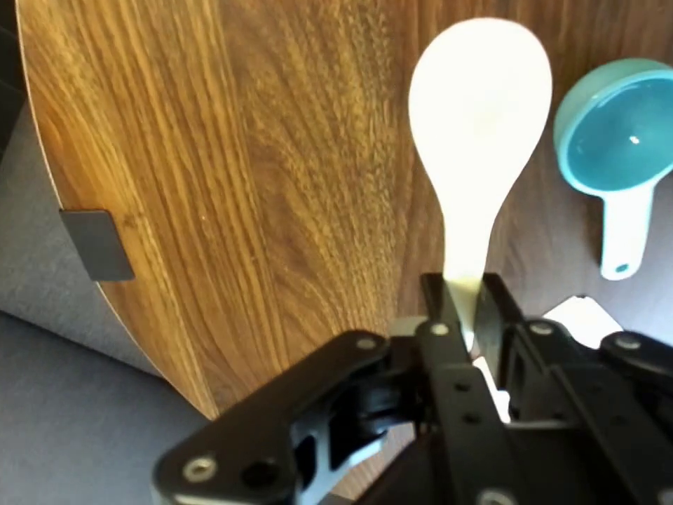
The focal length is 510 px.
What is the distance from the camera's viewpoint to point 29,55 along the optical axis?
24.6 cm

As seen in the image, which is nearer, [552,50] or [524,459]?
[524,459]

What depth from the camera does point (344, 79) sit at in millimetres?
246

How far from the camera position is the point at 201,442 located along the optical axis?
3.54 inches

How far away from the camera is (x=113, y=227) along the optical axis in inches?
11.94

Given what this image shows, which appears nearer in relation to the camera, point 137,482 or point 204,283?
point 204,283

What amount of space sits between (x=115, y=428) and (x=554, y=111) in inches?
51.95

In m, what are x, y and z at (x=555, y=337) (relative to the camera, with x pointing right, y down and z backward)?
(0.053, 0.021, -0.122)

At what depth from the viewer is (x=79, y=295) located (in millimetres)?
1266

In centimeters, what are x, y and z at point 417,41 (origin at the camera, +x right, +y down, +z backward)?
(3.7, -9.7, -23.4)

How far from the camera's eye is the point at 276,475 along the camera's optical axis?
0.09 metres

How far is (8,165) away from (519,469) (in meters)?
1.27

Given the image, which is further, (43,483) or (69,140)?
(43,483)

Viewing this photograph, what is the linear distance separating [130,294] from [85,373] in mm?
1132

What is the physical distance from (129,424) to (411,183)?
1.25m

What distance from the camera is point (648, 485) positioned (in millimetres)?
69

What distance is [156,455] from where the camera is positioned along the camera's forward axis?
51.46 inches

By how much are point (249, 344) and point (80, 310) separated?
1095mm

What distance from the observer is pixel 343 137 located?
0.26 m

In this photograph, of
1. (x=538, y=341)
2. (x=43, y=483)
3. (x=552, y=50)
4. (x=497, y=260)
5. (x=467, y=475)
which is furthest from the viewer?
(x=43, y=483)

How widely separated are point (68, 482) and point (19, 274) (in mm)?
490

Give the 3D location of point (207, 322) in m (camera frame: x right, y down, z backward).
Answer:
(-0.086, 0.047, -0.350)

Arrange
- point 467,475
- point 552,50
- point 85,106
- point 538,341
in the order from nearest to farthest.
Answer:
1. point 467,475
2. point 538,341
3. point 552,50
4. point 85,106
